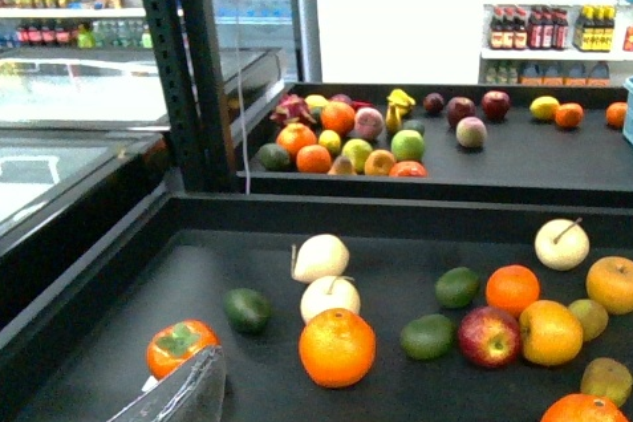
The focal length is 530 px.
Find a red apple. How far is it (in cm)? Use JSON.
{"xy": [489, 331], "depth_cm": 68.1}
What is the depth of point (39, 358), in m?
0.68
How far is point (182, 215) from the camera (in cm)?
101.8
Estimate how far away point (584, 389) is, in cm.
63.3
